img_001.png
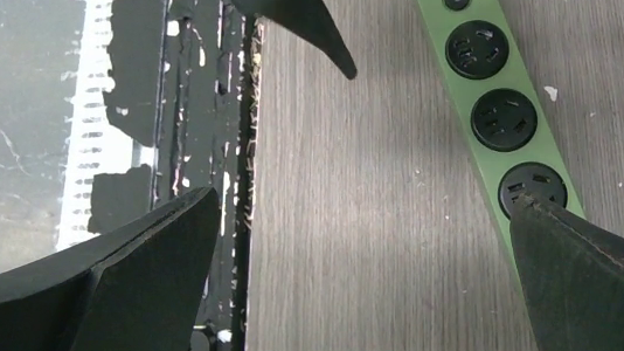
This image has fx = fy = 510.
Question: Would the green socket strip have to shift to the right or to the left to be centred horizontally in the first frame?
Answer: left

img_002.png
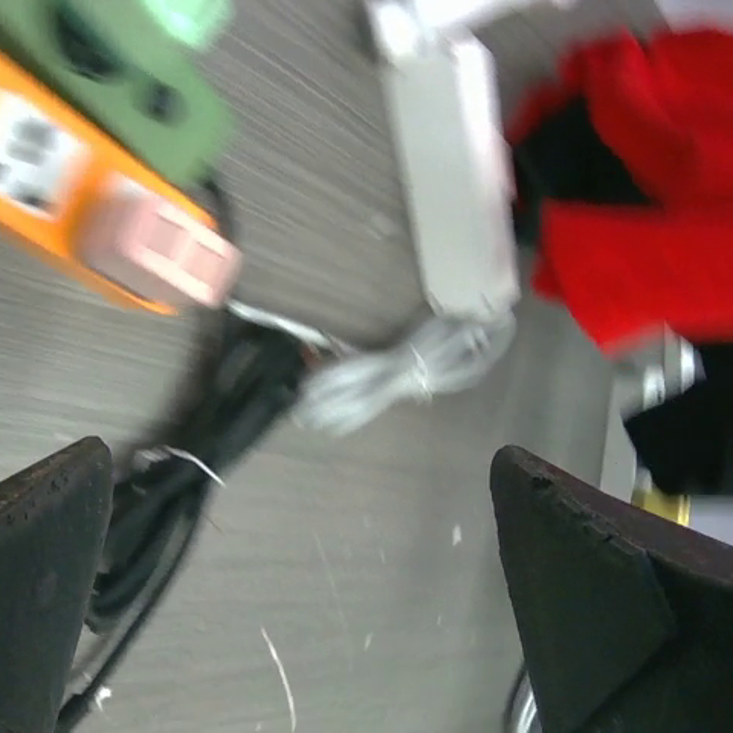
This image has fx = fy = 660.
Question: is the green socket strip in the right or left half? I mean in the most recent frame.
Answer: left

